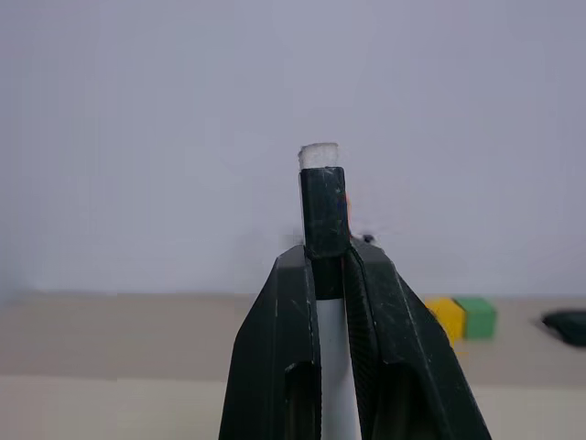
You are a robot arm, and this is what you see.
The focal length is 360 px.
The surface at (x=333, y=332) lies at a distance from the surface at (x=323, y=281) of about 0.5 inches.
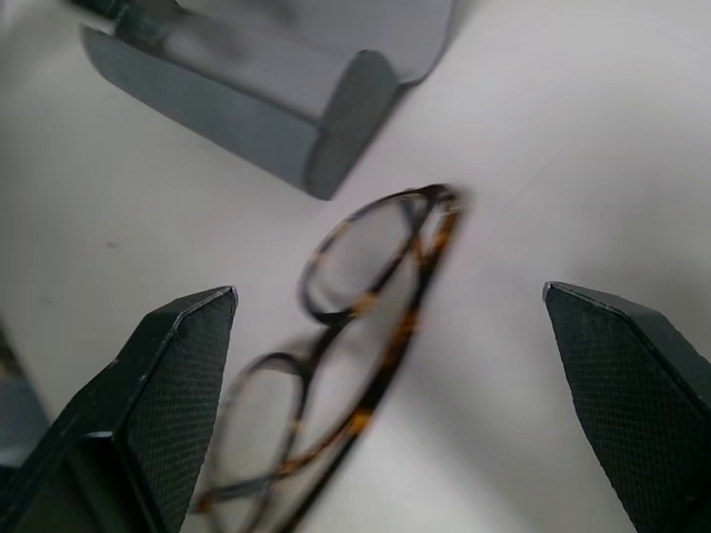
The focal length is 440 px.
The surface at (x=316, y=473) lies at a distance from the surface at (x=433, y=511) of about 1.4 inches.
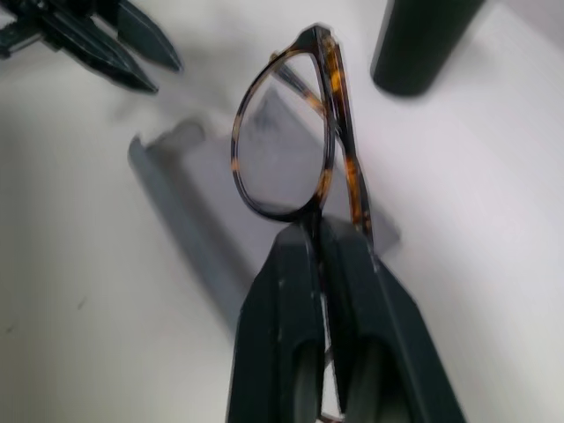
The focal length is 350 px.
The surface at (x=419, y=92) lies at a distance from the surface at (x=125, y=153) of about 9.9 inches.
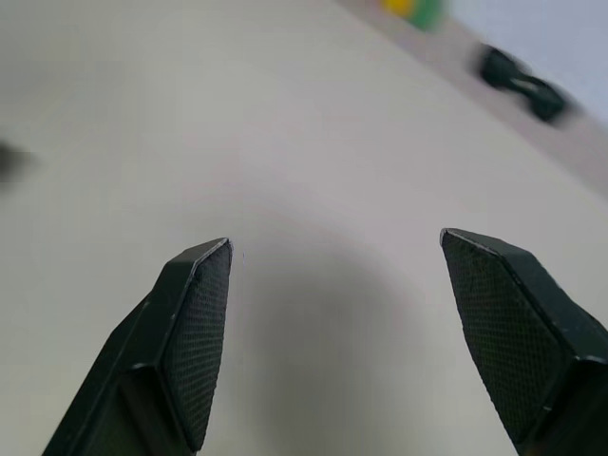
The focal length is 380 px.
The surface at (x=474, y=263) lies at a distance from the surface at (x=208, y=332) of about 2.3 inches.
